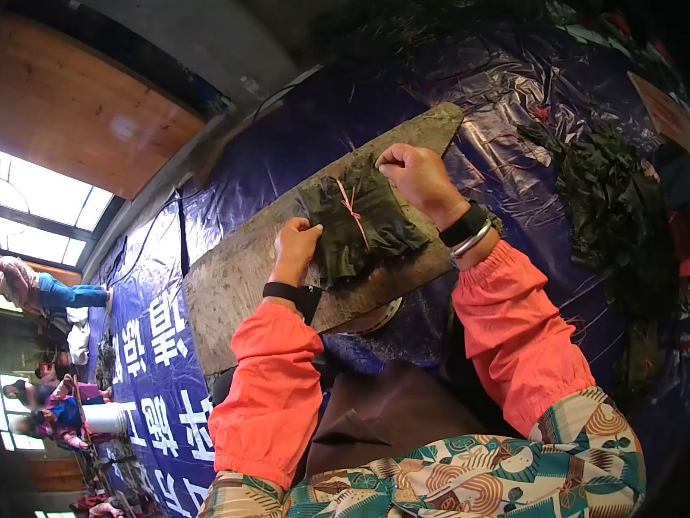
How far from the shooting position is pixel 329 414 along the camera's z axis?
0.41 metres

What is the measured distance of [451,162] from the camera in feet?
2.64

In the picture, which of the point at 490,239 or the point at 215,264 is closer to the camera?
the point at 490,239

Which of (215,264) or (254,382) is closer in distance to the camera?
(254,382)

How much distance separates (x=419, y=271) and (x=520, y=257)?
0.17m

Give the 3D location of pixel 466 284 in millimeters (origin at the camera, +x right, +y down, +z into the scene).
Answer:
(146, 30, 294)

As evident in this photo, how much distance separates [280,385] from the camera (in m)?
0.28

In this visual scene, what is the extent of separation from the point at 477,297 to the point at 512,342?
0.07m

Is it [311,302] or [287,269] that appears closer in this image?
[287,269]

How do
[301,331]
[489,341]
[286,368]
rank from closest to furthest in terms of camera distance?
[489,341] < [286,368] < [301,331]

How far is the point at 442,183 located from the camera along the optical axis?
28.4cm

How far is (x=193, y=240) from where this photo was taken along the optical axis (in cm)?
127.1

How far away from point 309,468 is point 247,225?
50.1cm

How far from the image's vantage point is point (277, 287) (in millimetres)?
369

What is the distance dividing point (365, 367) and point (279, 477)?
0.61 m

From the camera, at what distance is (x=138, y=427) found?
122.4 cm

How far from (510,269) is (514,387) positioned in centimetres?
12.9

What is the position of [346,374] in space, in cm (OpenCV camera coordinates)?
(0.8, 24.9, 53.3)

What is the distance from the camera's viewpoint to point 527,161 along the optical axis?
28.37 inches

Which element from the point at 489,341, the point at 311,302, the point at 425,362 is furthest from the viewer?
the point at 425,362

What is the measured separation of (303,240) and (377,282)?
138 millimetres

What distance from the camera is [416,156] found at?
11.66 inches

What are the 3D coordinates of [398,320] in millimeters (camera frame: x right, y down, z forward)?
(165, 186, 786)
